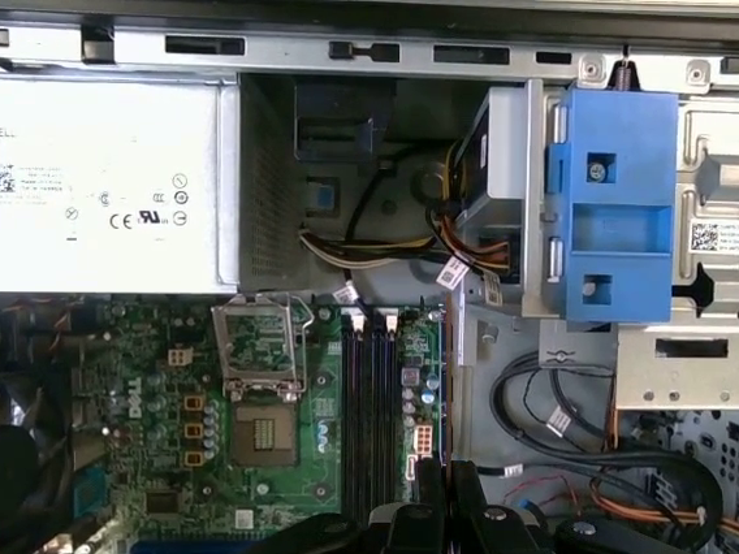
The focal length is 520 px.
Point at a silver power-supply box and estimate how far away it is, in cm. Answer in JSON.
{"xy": [139, 185], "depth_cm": 18.7}
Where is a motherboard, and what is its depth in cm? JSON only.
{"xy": [263, 416], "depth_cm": 33.5}
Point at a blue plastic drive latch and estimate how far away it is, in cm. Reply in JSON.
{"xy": [610, 176], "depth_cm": 18.3}
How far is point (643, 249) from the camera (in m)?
0.187
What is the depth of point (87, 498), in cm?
32.6
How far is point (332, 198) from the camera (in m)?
0.337
